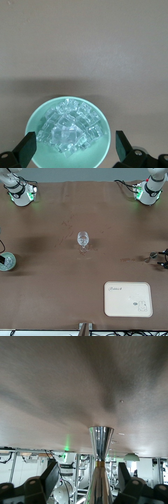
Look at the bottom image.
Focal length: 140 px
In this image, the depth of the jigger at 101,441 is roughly 19.7 cm.
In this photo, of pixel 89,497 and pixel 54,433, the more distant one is pixel 54,433.
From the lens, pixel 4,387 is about 9.7 cm away.
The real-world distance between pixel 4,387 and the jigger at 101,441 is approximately 13.9 cm.
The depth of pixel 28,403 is 12.4 cm.
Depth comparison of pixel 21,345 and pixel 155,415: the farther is pixel 155,415.
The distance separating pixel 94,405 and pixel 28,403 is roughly 5.9 cm.
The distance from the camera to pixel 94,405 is 11.7 cm.
